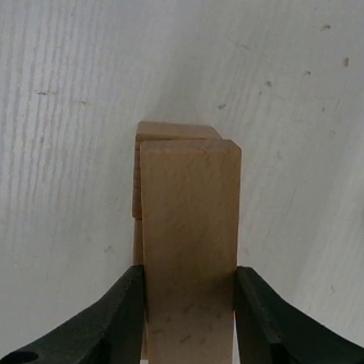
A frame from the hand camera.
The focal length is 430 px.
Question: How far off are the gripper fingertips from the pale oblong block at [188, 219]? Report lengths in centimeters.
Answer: 2.4 cm

